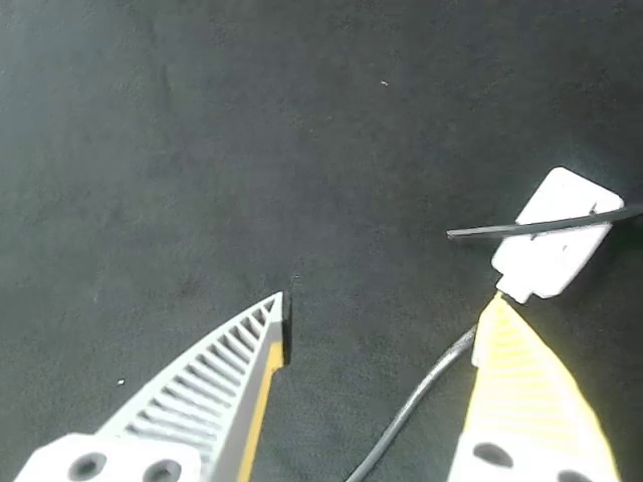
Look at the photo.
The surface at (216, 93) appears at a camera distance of 279 millimetres.
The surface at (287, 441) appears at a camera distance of 229 millimetres.
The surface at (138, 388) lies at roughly 259 millimetres from the camera.
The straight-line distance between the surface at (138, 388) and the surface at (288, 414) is 90 millimetres.
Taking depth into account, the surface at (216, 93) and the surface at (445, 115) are 136 millimetres apart.
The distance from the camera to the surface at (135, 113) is 294 millimetres.
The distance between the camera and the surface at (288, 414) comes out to 232 millimetres.
